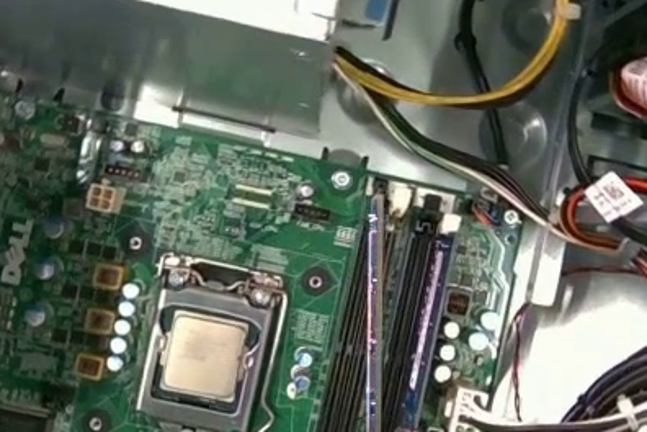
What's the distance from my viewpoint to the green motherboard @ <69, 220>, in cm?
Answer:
26.2 cm
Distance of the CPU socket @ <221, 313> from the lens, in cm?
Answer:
26.0 cm
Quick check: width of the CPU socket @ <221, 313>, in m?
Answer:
0.049 m
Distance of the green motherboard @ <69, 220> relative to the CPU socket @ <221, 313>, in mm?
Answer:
73 mm
